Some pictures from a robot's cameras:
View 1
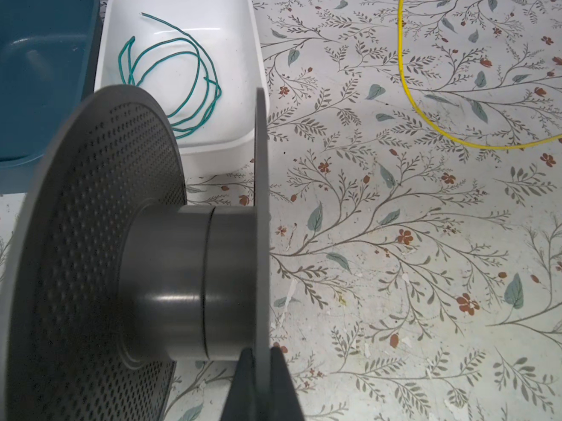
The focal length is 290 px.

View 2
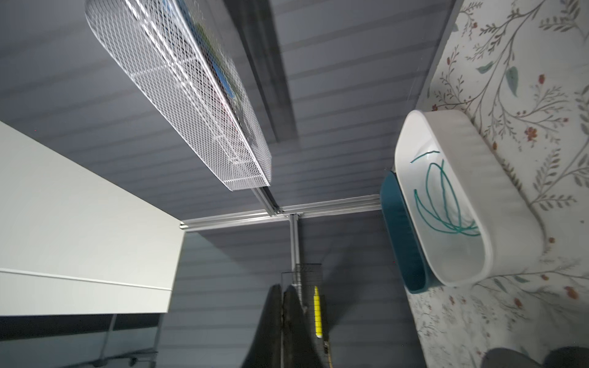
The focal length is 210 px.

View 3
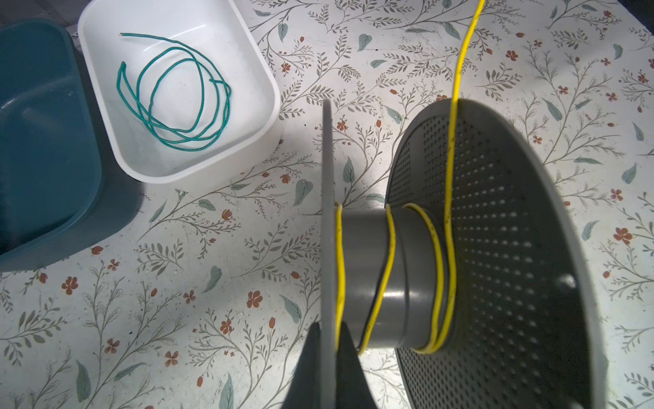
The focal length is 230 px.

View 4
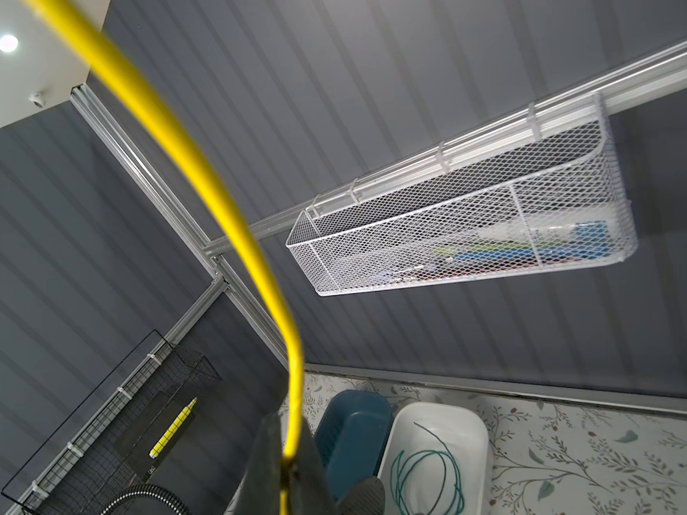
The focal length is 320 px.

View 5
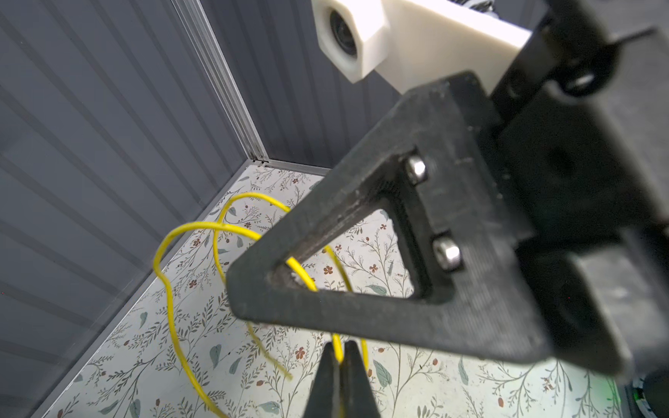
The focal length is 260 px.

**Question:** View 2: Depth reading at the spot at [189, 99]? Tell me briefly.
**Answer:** Roughly 29.6 centimeters.

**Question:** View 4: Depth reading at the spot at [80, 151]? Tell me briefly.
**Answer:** Roughly 64.9 centimeters from the viewpoint.

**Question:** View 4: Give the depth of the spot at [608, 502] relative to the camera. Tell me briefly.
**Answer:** 49.5 centimeters.

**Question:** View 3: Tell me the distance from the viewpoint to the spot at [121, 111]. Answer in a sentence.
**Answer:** It's 23.9 centimeters away.

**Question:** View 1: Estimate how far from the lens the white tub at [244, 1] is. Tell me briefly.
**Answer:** Roughly 33.4 centimeters from the viewpoint.

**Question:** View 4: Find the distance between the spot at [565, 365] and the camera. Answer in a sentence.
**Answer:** The camera is 62.0 centimeters from the spot at [565, 365].

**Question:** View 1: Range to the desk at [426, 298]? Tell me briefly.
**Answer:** About 28.1 centimeters.

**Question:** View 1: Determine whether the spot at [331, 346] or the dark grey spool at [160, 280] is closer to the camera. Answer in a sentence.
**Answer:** It's the dark grey spool at [160, 280].

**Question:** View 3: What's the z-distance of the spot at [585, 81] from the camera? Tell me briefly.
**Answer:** Looks like 31.3 centimeters.

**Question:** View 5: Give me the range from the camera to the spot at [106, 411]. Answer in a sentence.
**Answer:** I'd say 37.5 centimeters.

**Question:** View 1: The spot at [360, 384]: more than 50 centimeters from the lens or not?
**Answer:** nope

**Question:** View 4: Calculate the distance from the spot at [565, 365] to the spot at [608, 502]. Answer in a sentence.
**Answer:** I'd say 18.3 centimeters.

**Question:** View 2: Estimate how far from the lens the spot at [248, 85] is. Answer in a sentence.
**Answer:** The depth is 43.1 centimeters.

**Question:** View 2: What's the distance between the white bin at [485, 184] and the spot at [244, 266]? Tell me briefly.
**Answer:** Straight line: 83.1 centimeters.

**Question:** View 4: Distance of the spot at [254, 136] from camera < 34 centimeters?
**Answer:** nope

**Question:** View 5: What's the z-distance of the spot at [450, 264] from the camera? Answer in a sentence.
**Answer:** I'd say 6.0 centimeters.

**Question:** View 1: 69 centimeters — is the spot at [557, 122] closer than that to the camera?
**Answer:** yep

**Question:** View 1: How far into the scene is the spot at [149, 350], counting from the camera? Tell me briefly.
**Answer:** Roughly 12.5 centimeters.

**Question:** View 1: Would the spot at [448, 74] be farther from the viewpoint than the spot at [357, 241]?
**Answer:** yep

